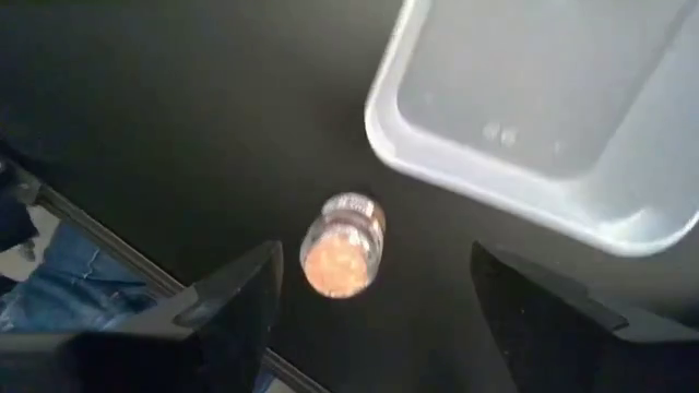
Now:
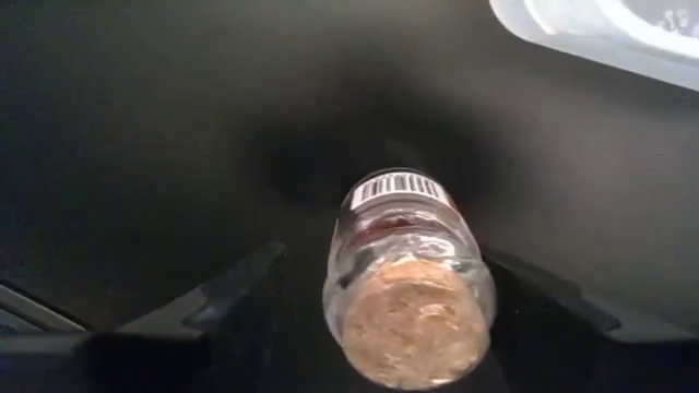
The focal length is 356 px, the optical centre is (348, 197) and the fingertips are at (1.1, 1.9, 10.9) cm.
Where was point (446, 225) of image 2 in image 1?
[362, 225]
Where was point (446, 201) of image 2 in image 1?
[370, 214]
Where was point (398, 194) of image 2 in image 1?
[345, 208]
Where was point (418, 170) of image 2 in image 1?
[368, 196]
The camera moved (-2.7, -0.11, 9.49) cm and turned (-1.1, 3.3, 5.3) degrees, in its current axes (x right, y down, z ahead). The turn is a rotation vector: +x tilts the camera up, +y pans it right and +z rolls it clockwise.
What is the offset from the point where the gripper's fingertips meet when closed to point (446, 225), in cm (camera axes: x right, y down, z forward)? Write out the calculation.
Same point in image 1: (362, 225)
Lens distortion: small
With the camera's turn undone = (362, 225) rotated by (1.1, -3.3, -5.3) degrees = (344, 218)
Disparity in x = 344 − 446 = -102 px
Pixels from centre = 344 − 348 = -4 px
Depth = (focal length × move right − pixels from centre × move ahead) / disparity = (356 × (-2.7) − (-4) × 9.49) / (-102) = (-961.2 − (-37.96)) / (-102) = -923.24 / (-102) = 9.1 cm
Right of the camera = (x − centre x) × depth / focal length = (446 − 348) × 9.1 / 356 = 2.5 cm
Down from the camera = (y − centre y) × depth / focal length = (225 − 197) × 9.1 / 356 = 0.7 cm
From the fingertips = (right, down, depth) − fingertips = (2.5, 0.7, 9.1) − (1.1, 1.9, 10.9) = (1.4, -1.2, -1.8) cm
Would the fingertips close on that exact spot? maybe
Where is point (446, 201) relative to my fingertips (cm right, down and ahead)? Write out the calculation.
Same point in image 1: (370, 214)
Lens distortion: small
With the camera's turn undone = (370, 214) rotated by (1.1, -3.3, -5.3) degrees = (351, 206)
Disparity in x = 351 − 446 = -95 px
Pixels from centre = 351 − 348 = 3 px
Depth = (focal length × move right − pixels from centre × move ahead) / disparity = (356 × (-2.7) − 3 × 9.49) / (-95) = (-961.2 − 28.47) / (-95) = -989.67 / (-95) = 10.4 cm
Right of the camera = (x − centre x) × depth / focal length = (446 − 348) × 10.4 / 356 = 2.9 cm
Down from the camera = (y − centre y) × depth / focal length = (201 − 197) × 10.4 / 356 = 0.1 cm
From the fingertips = (right, down, depth) − fingertips = (2.9, 0.1, 10.4) − (1.1, 1.9, 10.9) = (1.8, -1.8, -0.5) cm
Would the fingertips close on that exact spot? no
